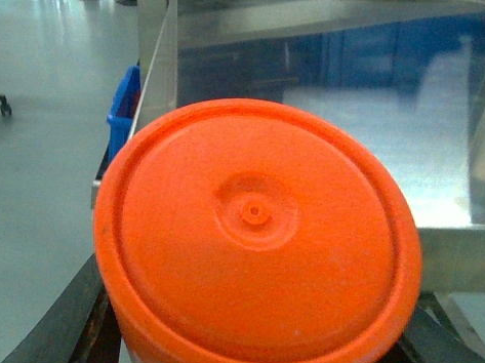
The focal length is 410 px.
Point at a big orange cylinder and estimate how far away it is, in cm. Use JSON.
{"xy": [257, 250], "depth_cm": 6.3}
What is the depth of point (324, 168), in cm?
6.6
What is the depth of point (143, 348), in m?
0.063
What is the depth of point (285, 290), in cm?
6.1
